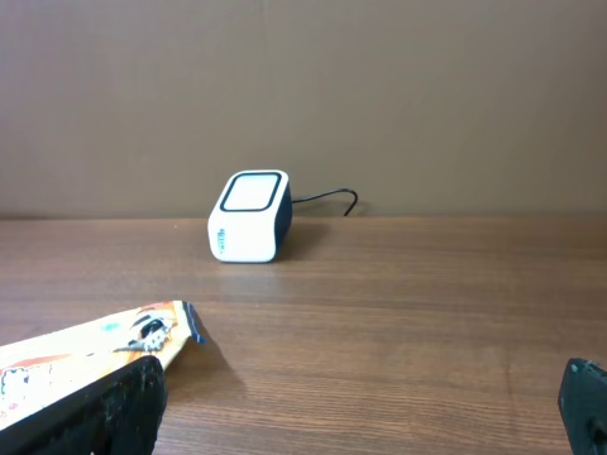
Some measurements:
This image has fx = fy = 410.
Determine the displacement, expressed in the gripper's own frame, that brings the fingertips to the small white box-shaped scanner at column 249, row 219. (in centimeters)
14.4 left, 13.3 down and 39.6 forward
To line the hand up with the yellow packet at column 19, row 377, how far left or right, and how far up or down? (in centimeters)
27.6 left and 17.4 down
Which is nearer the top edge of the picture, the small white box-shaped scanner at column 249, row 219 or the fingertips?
The small white box-shaped scanner at column 249, row 219.
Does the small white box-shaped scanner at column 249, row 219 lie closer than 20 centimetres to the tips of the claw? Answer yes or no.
No.
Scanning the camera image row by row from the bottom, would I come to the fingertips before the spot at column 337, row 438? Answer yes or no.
No.
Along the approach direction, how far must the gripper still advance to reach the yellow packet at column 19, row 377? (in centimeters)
17.2
